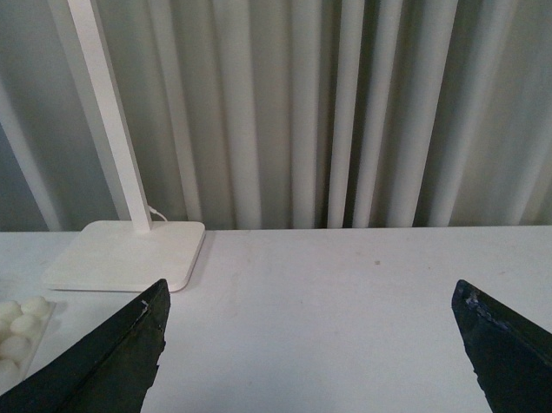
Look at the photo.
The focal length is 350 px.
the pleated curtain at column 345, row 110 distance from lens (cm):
52.6
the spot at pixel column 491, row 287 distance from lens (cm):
47.0
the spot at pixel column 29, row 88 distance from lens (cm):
54.6
